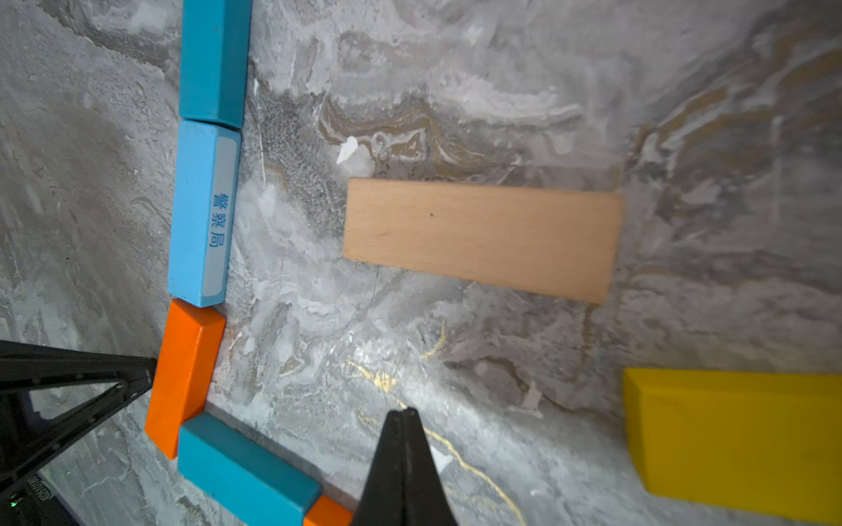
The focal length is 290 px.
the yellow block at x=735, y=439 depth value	0.077 meters.
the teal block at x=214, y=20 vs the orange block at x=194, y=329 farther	The orange block.
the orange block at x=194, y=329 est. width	0.031 meters.
